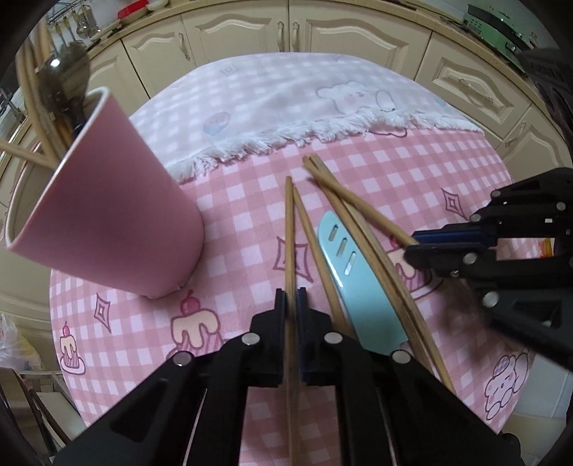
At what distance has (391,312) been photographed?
118mm

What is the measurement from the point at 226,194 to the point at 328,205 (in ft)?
0.238

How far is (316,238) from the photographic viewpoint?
138 millimetres

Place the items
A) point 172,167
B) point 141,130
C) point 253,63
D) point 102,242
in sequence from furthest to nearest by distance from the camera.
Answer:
point 253,63 → point 141,130 → point 172,167 → point 102,242

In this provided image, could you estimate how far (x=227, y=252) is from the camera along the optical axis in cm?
13.8

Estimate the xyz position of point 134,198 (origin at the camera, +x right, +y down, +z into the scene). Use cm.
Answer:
(-6.1, -1.6, 7.1)

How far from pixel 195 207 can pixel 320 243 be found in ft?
0.286

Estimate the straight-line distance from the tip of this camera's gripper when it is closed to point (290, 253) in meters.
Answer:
0.027

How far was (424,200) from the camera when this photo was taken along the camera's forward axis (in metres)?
0.148

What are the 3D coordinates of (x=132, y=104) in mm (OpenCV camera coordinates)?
(-800, -695, 752)

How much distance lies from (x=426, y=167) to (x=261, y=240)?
154 millimetres

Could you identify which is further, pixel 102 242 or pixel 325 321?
pixel 325 321

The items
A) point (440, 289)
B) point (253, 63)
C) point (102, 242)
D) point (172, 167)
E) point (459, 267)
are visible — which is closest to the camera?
point (102, 242)

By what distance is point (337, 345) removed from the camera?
75mm

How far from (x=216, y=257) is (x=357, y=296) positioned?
92 mm

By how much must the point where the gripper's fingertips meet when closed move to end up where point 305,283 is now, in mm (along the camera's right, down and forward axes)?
(10, -9, 0)

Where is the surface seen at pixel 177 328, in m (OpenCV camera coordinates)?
(-0.072, 0.057, 0.122)

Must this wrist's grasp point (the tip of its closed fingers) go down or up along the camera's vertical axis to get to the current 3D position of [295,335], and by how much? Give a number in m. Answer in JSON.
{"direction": "down", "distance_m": 0.020}

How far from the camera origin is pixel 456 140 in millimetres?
174

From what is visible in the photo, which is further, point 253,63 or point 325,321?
point 253,63

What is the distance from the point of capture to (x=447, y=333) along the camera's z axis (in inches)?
4.52

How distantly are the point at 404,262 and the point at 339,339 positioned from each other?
0.084m

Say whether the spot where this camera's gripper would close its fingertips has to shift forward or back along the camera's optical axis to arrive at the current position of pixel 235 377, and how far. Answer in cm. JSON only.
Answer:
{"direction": "back", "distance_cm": 7.2}

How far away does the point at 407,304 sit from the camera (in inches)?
4.67

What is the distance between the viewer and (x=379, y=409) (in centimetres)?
4.4

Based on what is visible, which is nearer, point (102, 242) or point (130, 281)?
point (102, 242)

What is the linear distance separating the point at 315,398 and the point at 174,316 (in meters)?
0.103
